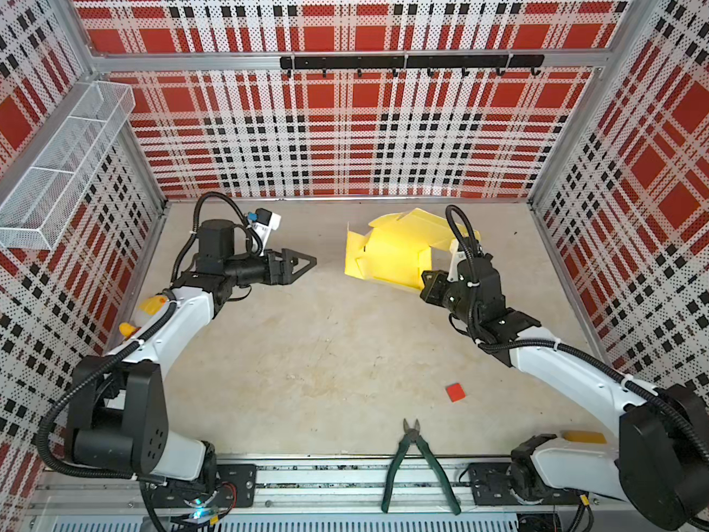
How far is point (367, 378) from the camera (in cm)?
88.6
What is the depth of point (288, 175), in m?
1.230
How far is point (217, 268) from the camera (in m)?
0.686
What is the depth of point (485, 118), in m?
1.067
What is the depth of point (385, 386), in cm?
87.3
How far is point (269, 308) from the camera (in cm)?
100.5
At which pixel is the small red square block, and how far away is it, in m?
(455, 391), 0.868 m
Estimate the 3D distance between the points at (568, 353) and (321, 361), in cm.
52.6
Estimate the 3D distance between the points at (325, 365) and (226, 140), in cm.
66.5
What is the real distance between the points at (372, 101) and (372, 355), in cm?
63.6
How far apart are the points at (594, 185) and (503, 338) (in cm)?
64.0
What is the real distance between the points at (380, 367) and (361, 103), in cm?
65.5
